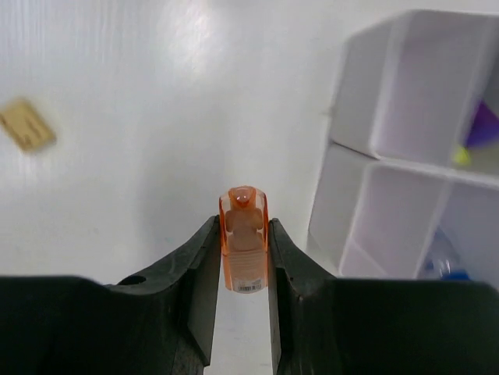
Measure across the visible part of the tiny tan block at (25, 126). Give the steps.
Actual span ≈ 2.4 cm
Edge pixels: (12, 138), (39, 115)
Span in pixels = sqrt((39 - 12)^2 + (138 - 115)^2) = 35 px
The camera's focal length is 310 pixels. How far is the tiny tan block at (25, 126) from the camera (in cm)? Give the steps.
Depth = focal length * actual span / span in pixels = 310 * 2.4 / 35 = 21.3 cm
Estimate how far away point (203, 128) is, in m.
0.249
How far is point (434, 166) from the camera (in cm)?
19.8
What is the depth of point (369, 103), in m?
0.206
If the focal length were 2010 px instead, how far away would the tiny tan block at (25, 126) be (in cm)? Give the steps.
Depth = focal length * actual span / span in pixels = 2010 * 2.4 / 35 = 137.8 cm
